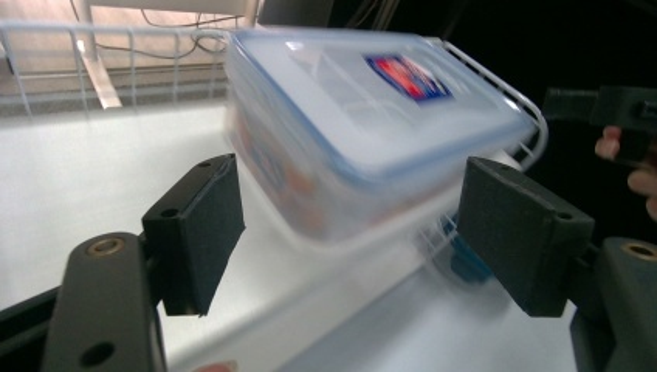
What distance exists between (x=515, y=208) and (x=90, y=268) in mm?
97

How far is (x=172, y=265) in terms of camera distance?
0.248 feet

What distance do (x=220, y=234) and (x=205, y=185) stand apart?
1.5cm

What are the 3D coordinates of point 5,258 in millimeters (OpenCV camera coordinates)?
(-292, 65, 302)

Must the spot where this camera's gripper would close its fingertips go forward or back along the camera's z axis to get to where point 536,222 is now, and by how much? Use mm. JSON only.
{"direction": "back", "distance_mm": 36}

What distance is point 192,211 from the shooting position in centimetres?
7.6

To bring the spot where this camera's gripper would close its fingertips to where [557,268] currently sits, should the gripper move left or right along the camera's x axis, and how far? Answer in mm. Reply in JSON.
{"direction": "right", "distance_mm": 43}

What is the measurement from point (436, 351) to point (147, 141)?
452 millimetres

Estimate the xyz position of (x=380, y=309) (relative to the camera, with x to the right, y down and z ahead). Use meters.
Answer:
(0.063, 0.149, 0.406)

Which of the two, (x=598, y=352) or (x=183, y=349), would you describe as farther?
(x=183, y=349)

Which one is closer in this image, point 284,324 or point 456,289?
point 284,324

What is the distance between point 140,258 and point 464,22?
103.5cm

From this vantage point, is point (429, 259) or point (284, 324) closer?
point (284, 324)

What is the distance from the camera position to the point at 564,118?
0.286 metres

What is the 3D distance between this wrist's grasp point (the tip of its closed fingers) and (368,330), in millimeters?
313

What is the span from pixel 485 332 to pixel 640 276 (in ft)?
1.452

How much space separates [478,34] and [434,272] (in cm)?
70.3

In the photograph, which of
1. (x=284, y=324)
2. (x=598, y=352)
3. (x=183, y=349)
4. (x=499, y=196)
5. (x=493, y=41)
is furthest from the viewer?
(x=493, y=41)

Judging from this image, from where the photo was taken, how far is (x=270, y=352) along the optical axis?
319 millimetres

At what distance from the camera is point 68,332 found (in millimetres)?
52

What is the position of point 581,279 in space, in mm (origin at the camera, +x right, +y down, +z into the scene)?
(55, 20, 72)

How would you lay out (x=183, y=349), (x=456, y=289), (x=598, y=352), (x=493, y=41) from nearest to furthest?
1. (x=598, y=352)
2. (x=183, y=349)
3. (x=456, y=289)
4. (x=493, y=41)

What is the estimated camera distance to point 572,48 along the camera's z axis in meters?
0.750

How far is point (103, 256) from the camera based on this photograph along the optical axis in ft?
0.226

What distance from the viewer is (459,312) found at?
0.445m

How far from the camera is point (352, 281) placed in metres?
0.402

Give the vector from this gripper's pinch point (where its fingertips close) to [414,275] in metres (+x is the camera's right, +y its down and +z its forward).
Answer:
(0.108, 0.114, 0.346)
